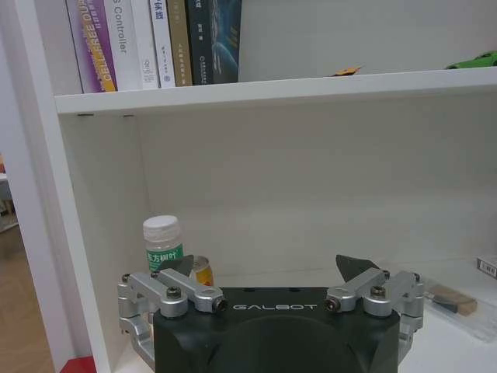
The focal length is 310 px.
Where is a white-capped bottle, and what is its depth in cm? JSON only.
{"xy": [163, 243], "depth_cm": 33.4}
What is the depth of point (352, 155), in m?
0.57
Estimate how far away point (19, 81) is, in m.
0.54
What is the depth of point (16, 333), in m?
1.64
